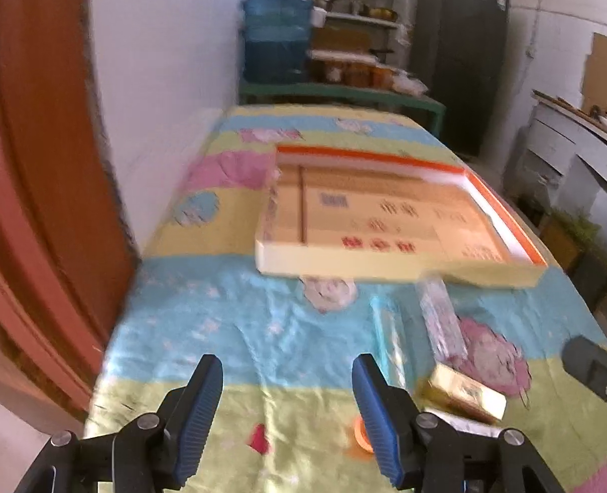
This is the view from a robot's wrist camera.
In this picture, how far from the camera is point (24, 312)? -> Approximately 15.3 cm
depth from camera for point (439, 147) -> Approximately 61.4 cm
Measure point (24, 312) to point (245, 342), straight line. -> Approximately 17.3 cm
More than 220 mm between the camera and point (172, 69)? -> Yes
